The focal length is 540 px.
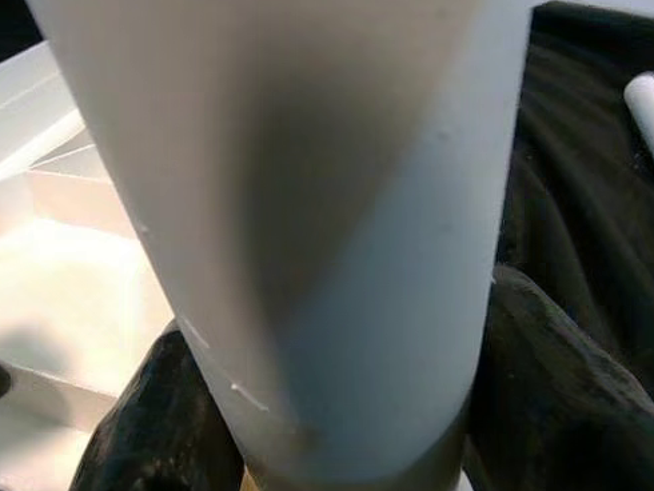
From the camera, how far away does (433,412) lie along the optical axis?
0.06 meters

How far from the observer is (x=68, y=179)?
31.6 centimetres

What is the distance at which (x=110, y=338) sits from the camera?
261mm

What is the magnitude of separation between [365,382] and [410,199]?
19mm

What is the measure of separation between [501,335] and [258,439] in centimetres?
3.2

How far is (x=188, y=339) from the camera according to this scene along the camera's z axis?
6.0 centimetres

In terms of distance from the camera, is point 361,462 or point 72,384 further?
point 72,384

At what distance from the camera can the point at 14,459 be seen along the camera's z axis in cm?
20.8

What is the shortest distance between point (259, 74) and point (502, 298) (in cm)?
4.5

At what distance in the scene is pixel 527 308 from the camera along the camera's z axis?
7.1cm

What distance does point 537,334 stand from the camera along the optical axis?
0.221 feet

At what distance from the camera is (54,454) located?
212 millimetres

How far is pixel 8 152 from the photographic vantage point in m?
0.38

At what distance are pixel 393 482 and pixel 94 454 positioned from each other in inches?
1.38

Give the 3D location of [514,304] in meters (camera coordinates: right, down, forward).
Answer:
(0.024, 0.008, 0.072)

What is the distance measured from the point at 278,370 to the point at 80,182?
0.30 meters

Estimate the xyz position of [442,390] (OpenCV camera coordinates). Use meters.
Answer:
(0.013, 0.016, 0.063)

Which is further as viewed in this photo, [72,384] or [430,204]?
[72,384]

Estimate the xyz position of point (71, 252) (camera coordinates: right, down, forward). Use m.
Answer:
(-0.149, 0.004, 0.307)

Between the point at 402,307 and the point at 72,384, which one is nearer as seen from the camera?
the point at 402,307

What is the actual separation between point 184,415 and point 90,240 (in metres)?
0.29
